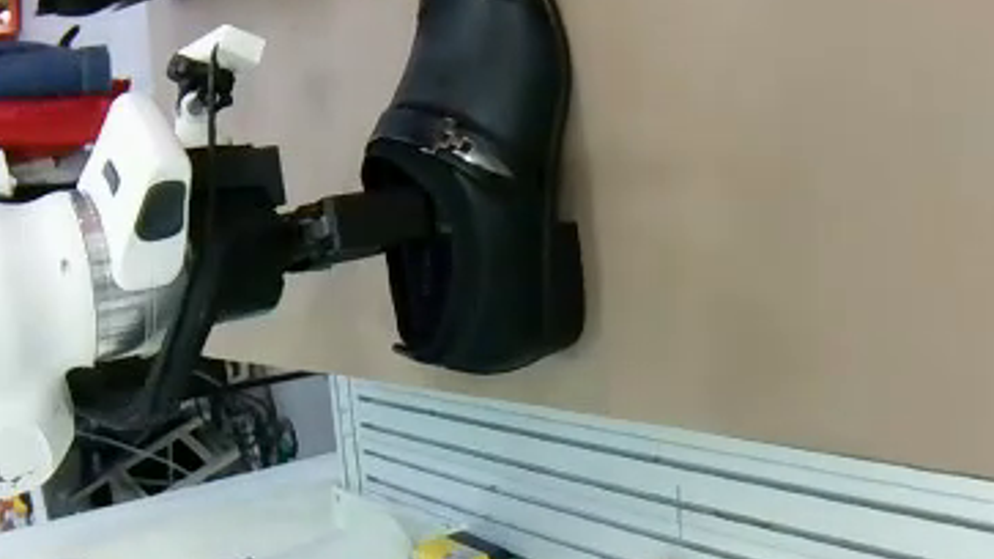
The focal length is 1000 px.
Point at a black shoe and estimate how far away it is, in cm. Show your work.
Location: (491, 291)
Opposite edges: (374, 138), (562, 128)
Apparent size = sqrt((562 - 374)**2 + (138 - 128)**2) = 188 px
Real size ~ 10.2 cm
Distance = focal length * real size / apparent size = 1000 * 10.2 / 188 = 54.3 cm
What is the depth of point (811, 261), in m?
0.430
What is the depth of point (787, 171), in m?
0.428
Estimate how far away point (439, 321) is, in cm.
54.7
